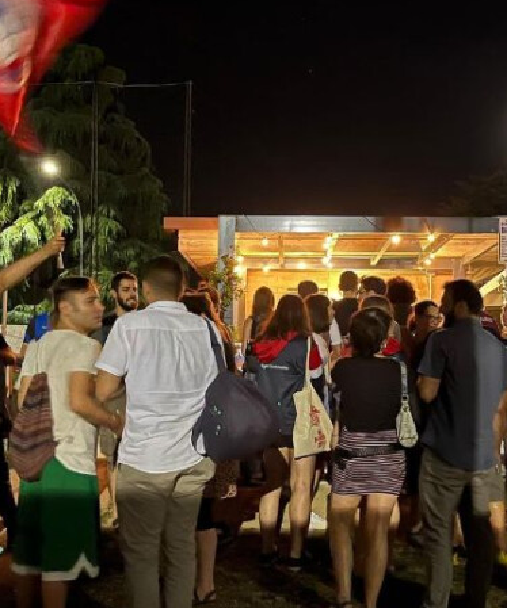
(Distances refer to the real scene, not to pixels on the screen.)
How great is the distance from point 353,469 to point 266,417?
0.83m

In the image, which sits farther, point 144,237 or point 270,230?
point 144,237

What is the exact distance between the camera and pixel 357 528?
6.11 metres

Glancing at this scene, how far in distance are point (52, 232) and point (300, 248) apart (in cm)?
1254

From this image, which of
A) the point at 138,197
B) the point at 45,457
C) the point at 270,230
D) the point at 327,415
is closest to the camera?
the point at 45,457

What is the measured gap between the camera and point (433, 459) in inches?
176

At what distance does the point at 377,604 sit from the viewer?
479 centimetres

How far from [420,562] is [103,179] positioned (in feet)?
72.0

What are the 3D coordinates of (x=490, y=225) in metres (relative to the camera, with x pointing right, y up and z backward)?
(4.30, 1.43, -14.53)

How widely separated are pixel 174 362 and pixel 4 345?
6.16 feet

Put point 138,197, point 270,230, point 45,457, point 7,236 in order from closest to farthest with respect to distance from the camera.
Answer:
point 45,457 → point 270,230 → point 7,236 → point 138,197

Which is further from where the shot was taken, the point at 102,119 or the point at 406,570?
the point at 102,119

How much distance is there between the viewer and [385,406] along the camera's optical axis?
452 cm

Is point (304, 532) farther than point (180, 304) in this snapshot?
Yes

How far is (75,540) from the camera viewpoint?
3.79 m

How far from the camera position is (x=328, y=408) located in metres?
6.12

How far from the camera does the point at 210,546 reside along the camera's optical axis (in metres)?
4.81

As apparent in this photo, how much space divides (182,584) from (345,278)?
4.17m

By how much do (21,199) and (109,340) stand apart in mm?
21913

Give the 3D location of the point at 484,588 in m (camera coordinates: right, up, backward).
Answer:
(1.28, -1.57, -4.39)

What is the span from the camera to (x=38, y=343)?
3875mm

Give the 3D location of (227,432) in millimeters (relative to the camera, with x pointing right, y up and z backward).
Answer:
(-127, -621, -3866)

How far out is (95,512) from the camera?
3.90 meters
